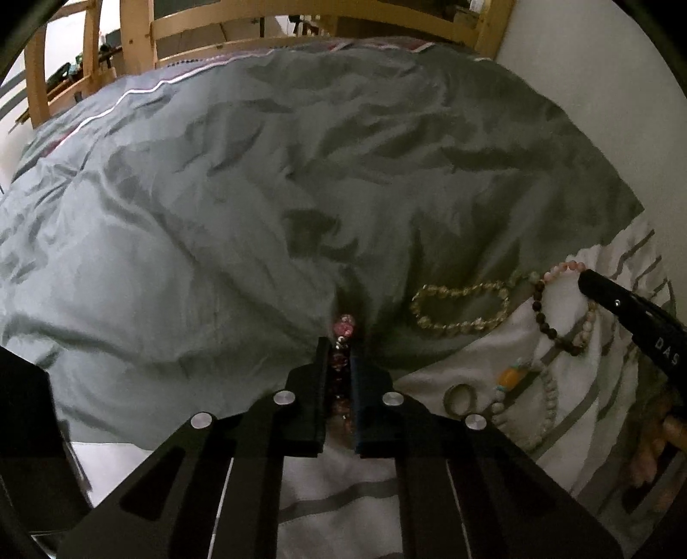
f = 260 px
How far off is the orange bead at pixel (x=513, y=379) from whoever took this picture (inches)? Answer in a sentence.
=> In camera coordinates, the orange bead at pixel (x=513, y=379) has a depth of 5.5 in.
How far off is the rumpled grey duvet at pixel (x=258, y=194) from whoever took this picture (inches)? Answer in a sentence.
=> In camera coordinates, the rumpled grey duvet at pixel (x=258, y=194) has a depth of 6.9 in.
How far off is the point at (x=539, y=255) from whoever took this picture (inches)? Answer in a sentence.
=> In camera coordinates, the point at (x=539, y=255) has a depth of 7.2 in.
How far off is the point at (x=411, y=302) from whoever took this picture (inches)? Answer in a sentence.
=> In camera coordinates, the point at (x=411, y=302) has a depth of 6.2 in.
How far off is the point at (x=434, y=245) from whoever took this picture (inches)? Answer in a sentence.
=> In camera coordinates, the point at (x=434, y=245) has a depth of 6.8 in.
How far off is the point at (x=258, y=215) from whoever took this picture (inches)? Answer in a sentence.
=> In camera coordinates, the point at (x=258, y=215) has a depth of 6.5 in.
